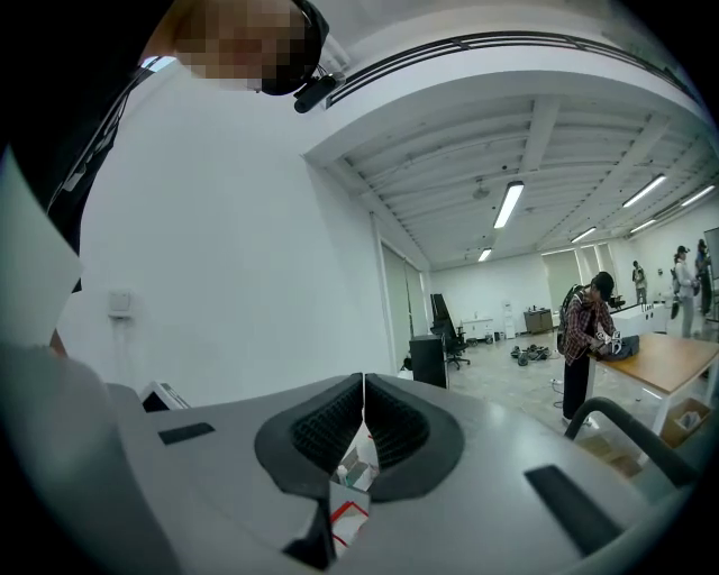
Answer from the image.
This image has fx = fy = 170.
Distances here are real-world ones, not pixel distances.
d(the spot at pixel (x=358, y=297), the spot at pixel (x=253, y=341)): 3 ft.
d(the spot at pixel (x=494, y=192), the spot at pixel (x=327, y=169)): 8 ft.
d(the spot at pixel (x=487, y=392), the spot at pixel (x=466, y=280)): 12 ft.
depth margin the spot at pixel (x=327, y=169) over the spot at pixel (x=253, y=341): 2 ft.
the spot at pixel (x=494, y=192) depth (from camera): 6 ft.
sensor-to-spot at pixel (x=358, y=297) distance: 5 ft.
